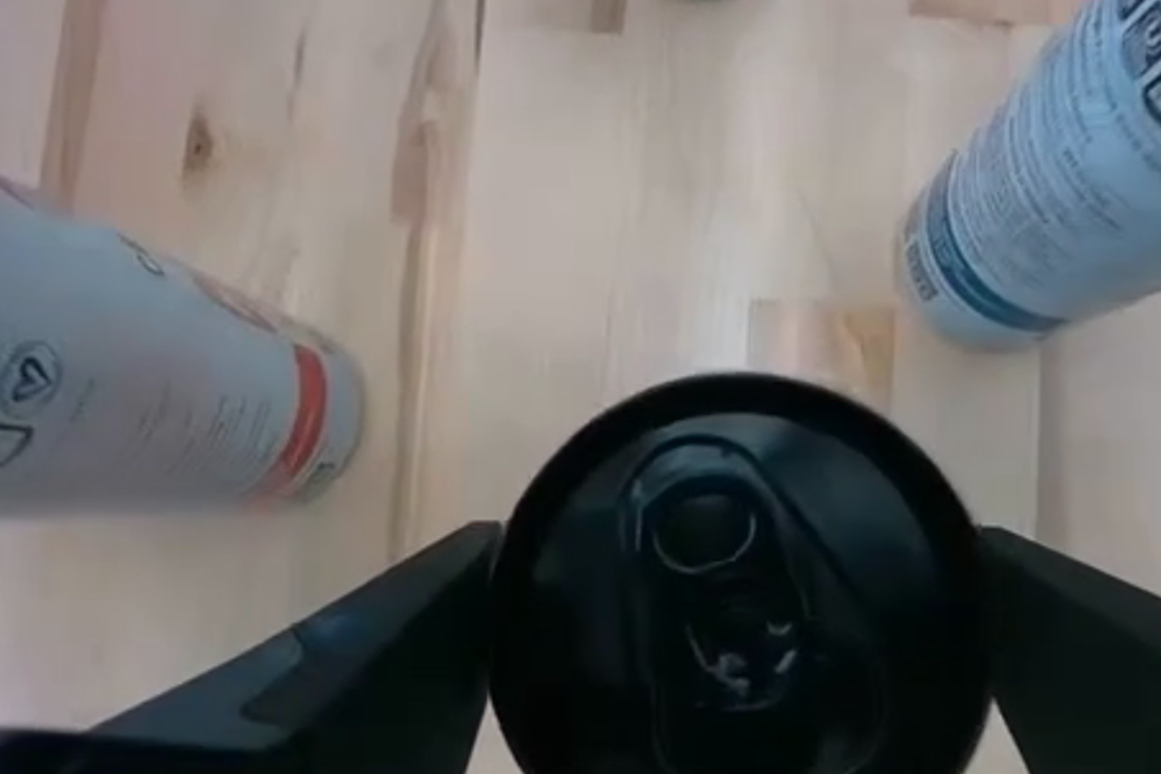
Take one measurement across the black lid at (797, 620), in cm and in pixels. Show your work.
Physical size ≈ 5.4 cm
Endpoints: (495, 620), (977, 620)
Size in pixels = 977 - 495 = 482 px
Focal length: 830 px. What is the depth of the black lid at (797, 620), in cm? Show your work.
Depth = focal length * physical size / size in pixels = 830 * 5.4 / 482 = 9.3 cm
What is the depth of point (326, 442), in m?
0.218
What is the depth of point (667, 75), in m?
0.253
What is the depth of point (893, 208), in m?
0.250
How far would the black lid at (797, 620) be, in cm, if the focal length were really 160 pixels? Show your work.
Depth = focal length * physical size / size in pixels = 160 * 5.4 / 482 = 1.8 cm
